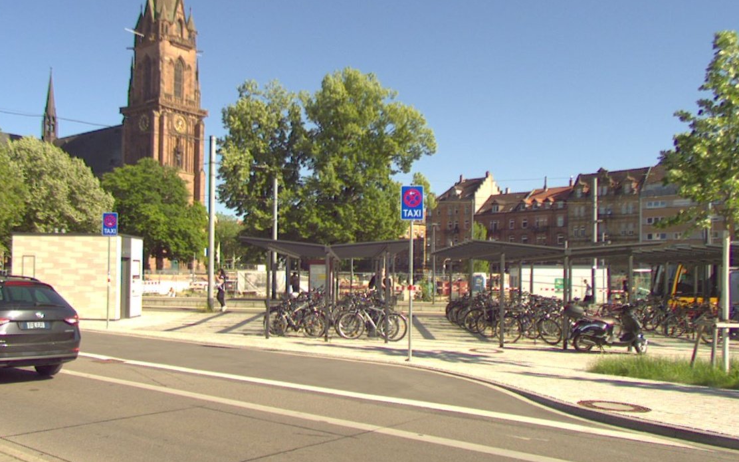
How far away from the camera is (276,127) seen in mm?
67499

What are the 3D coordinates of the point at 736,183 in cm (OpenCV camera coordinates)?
(569, -71, 1133)

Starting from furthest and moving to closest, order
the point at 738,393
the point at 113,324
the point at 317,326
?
1. the point at 113,324
2. the point at 317,326
3. the point at 738,393

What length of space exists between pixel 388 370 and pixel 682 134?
23.4 ft

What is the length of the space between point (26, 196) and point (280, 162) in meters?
26.3

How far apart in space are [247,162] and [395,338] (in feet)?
145

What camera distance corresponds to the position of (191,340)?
15.4 metres

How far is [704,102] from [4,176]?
64.2 metres

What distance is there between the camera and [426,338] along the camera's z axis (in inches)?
731

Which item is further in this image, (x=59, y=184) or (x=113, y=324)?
(x=59, y=184)

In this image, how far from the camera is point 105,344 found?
47.5 feet

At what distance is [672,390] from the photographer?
33.3 ft

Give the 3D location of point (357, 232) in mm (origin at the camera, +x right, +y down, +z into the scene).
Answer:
(-1251, 109, 59576)

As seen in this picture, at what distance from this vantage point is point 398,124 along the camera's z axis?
64105 mm

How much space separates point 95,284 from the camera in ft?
69.0

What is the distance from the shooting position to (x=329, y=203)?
61931 millimetres

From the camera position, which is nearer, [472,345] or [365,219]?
[472,345]

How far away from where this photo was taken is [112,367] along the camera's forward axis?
10.9 m

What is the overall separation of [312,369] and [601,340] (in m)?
7.86

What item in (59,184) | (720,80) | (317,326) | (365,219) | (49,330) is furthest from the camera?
(59,184)

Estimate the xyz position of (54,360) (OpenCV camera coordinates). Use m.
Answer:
(-4.33, 1.73, 8.59)

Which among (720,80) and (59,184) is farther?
(59,184)

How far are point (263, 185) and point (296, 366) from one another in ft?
164
